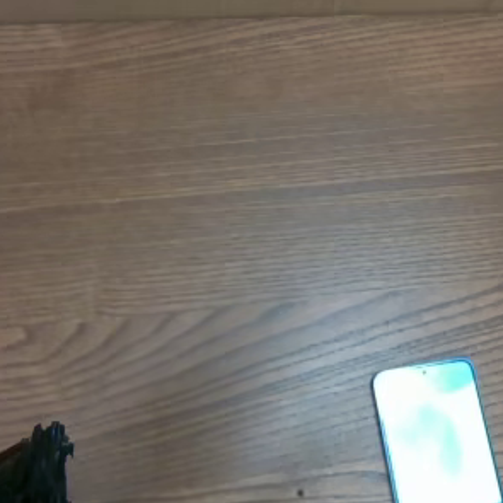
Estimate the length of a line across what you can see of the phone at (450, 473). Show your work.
Physical size ≈ 7.5 cm
Edge pixels: (390, 485), (494, 465)
Size in the image = √((494 - 390)² + (485 - 465)²) = 106 px
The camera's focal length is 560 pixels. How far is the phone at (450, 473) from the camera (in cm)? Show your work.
Depth = focal length × physical size / size in the image = 560 × 7.5 / 106 = 39.6 cm
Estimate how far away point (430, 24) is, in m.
0.501
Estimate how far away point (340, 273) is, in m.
0.422
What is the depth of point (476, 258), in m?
0.440
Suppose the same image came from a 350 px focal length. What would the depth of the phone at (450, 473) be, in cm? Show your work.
Depth = focal length × physical size / size in the image = 350 × 7.5 / 106 = 24.8 cm
